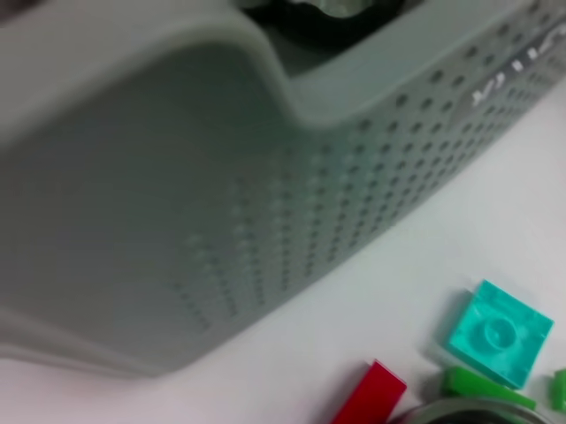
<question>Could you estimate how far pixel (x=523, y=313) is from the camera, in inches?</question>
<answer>8.6 inches.</answer>
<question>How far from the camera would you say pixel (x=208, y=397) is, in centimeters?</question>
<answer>21.9 centimeters.</answer>
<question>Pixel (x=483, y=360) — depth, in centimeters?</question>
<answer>21.4 centimeters.</answer>
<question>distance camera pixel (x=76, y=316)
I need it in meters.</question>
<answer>0.106 meters.</answer>
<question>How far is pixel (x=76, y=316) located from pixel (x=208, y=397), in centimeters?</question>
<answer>12.6 centimeters.</answer>
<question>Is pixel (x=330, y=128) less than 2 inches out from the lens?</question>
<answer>No.</answer>
